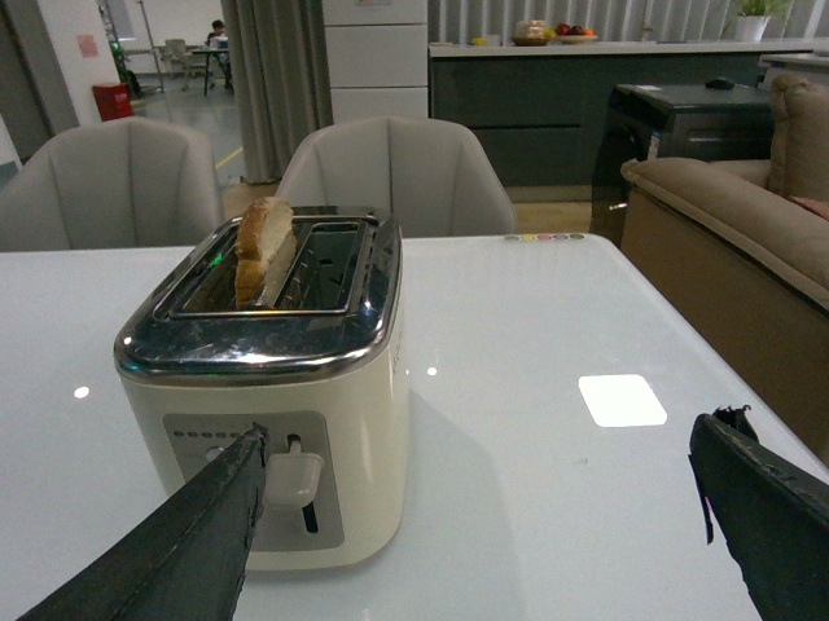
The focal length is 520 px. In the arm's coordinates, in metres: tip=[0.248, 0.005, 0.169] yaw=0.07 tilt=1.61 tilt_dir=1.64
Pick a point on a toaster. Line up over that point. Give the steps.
Toaster: pixel (258, 388)
Spot straight below the gripper: below the picture
Gap right in the picture: about -0.086 m
Gap up in the picture: about 0.122 m
Picture right, in the arm's axes = (cos(yaw), sin(yaw)) = (cos(0.07), sin(0.07)) = (0.998, 0.070)
Picture up, in the arm's axes = (-sin(yaw), cos(yaw)) = (-0.070, 0.998)
Move = gap right * picture right + gap up * picture up = -0.086 * (0.998, 0.070) + 0.122 * (-0.070, 0.998) = (-0.094, 0.116) m
Goal = tip + move = (0.248, 0.005) + (-0.094, 0.116) = (0.154, 0.121) m
Distance to move = sqrt((-0.094)^2 + 0.116^2) = 0.149 m
Lined up before moving (within 0.02 m)? 0.149 >= 0.02, so no
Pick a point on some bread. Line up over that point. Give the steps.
Bread: pixel (263, 249)
Spot straight below the gripper: below the picture
Gap right in the picture: about -0.108 m
Gap up in the picture: about 0.234 m
Picture right, in the arm's axes = (cos(yaw), sin(yaw)) = (cos(0.07), sin(0.07)) = (0.998, 0.070)
Picture up, in the arm's axes = (-sin(yaw), cos(yaw)) = (-0.070, 0.998)
Move = gap right * picture right + gap up * picture up = -0.108 * (0.998, 0.070) + 0.234 * (-0.070, 0.998) = (-0.124, 0.226) m
Goal = tip + move = (0.248, 0.005) + (-0.124, 0.226) = (0.124, 0.231) m
Distance to move = sqrt((-0.124)^2 + 0.226^2) = 0.258 m
Lined up before moving (within 0.02 m)? 0.258 >= 0.02, so no
